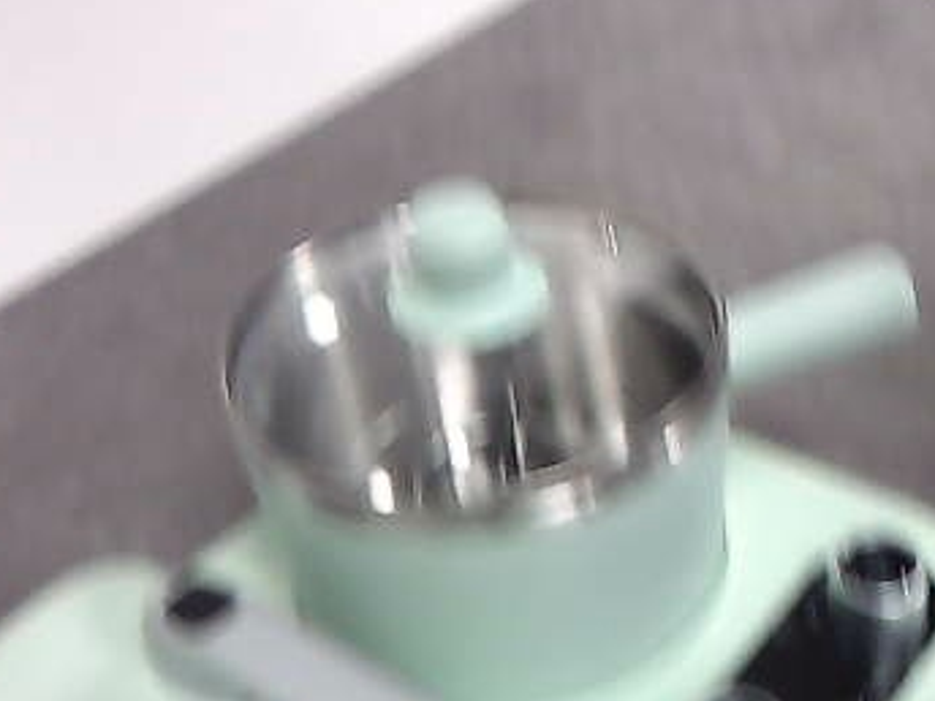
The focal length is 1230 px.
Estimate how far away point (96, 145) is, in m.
0.711
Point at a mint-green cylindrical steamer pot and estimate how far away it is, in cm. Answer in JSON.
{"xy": [553, 523], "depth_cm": 34.2}
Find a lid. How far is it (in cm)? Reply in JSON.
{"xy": [463, 319], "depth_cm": 36.7}
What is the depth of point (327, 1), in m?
0.811
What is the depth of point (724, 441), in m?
0.405
